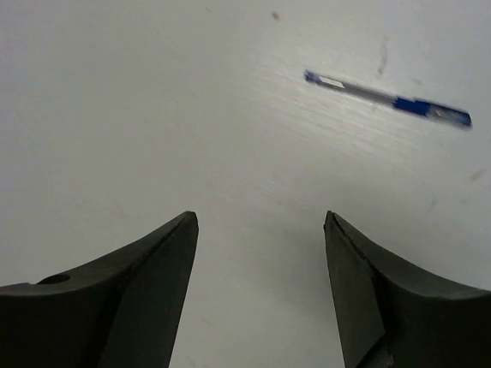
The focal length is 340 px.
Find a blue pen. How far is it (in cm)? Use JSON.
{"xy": [420, 107], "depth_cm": 29.1}
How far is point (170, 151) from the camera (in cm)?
36.0
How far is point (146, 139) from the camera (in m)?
0.37
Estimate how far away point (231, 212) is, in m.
0.35
